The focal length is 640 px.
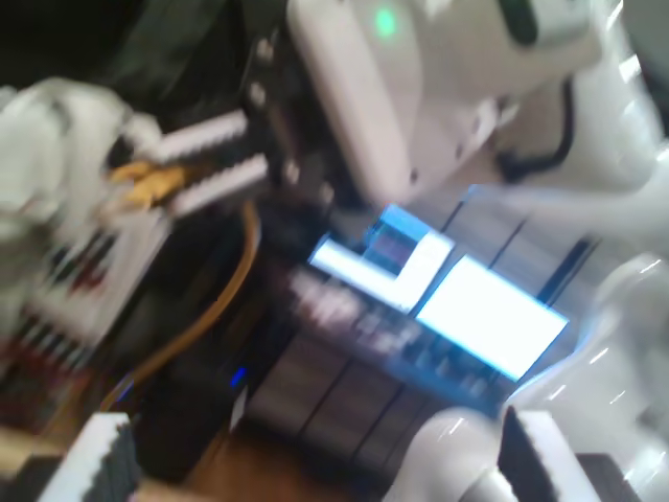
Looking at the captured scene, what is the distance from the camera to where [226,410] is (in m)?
1.704

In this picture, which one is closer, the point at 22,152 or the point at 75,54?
the point at 22,152

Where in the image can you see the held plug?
[146, 184]

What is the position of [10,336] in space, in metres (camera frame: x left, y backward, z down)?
(0.559, -1.107, 0.138)

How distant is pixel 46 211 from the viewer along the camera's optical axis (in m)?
1.028

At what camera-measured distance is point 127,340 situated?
6.678 ft

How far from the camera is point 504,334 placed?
2.355 m

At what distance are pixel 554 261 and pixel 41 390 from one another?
1.756 metres

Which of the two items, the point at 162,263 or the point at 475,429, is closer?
the point at 475,429

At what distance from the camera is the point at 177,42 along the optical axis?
2728 mm

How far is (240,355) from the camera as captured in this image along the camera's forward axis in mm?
2290

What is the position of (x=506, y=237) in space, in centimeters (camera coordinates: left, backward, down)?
(-61.6, -230.5, -6.5)

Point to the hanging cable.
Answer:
(228,288)

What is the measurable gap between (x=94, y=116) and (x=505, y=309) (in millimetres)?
1678

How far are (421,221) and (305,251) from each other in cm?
43.6

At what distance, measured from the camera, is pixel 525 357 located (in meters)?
2.371

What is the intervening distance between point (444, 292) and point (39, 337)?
1502 mm

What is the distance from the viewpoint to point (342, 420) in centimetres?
241.8
